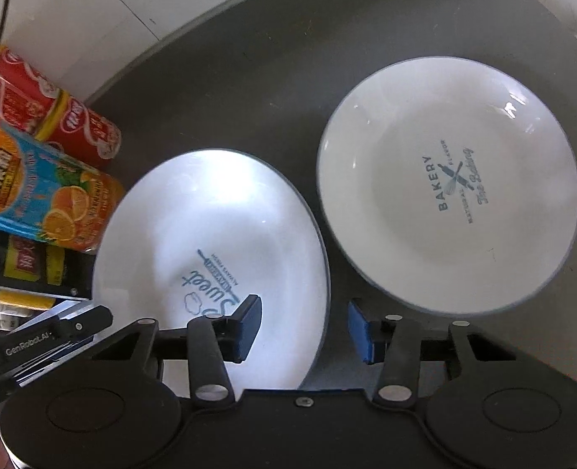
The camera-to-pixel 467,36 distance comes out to 203 millimeters.
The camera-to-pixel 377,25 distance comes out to 235 millimeters.
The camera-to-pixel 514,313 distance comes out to 156 millimeters.
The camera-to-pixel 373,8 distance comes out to 240 millimeters.
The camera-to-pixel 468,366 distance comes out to 59 millimeters.
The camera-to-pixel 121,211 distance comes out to 233 millimeters.
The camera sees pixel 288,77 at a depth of 252 millimeters.
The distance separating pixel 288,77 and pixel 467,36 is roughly 173 millimeters.
